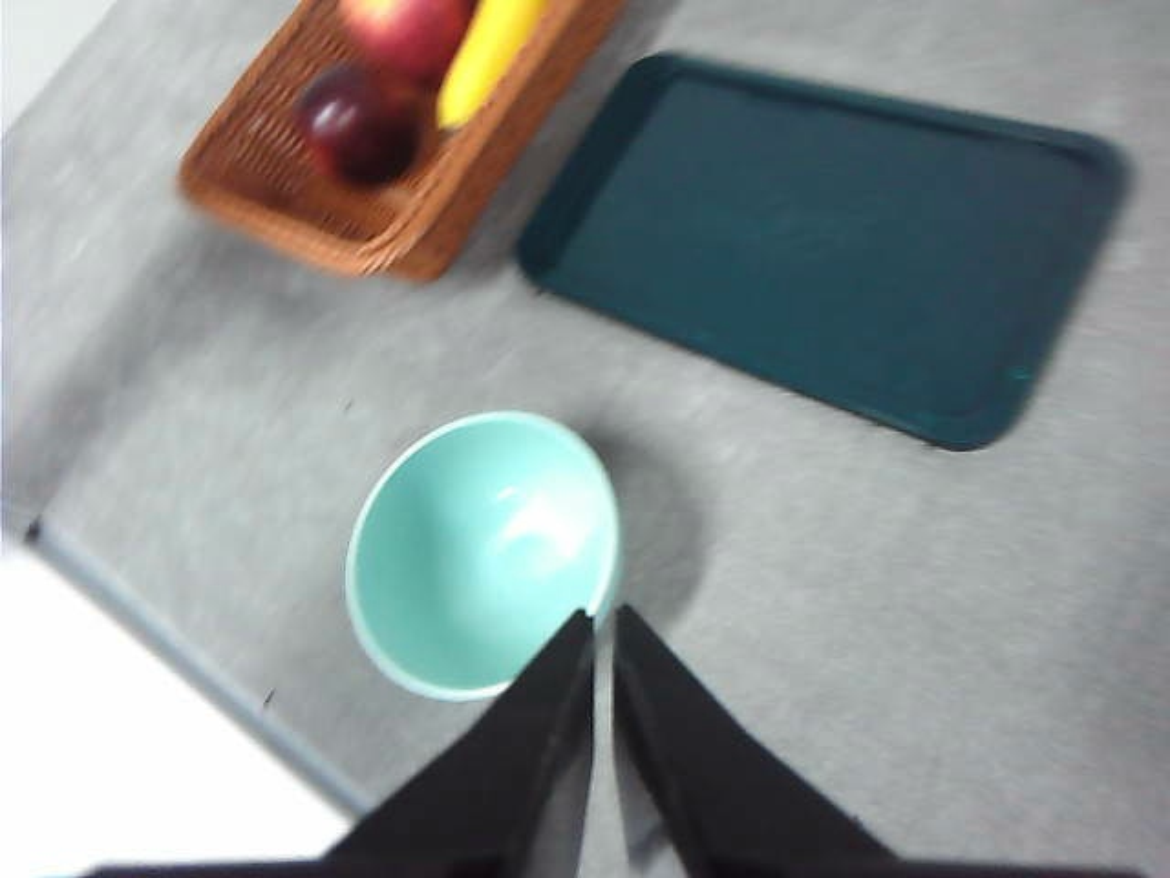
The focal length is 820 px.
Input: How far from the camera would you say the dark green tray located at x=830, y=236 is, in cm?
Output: Maybe 39.8 cm.
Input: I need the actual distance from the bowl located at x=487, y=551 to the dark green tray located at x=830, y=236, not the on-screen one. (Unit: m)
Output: Around 0.224 m.
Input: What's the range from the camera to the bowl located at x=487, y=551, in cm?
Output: Close to 39.3 cm.
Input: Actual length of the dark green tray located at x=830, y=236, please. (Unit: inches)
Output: I make the dark green tray located at x=830, y=236 about 10.6 in.
